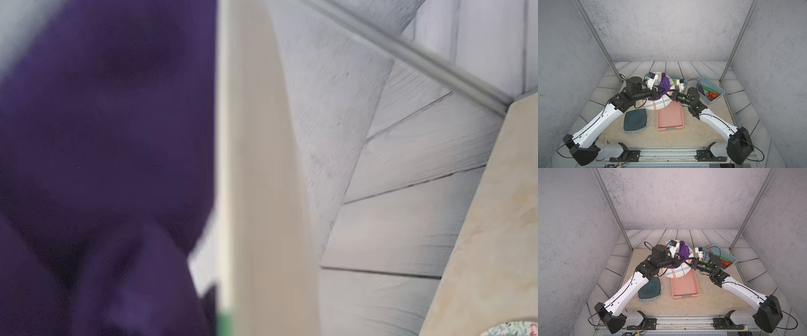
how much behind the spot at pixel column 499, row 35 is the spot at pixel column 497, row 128 12.1 cm
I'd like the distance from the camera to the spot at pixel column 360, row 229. 66.1 cm
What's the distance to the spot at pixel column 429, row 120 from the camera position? 69.8 cm
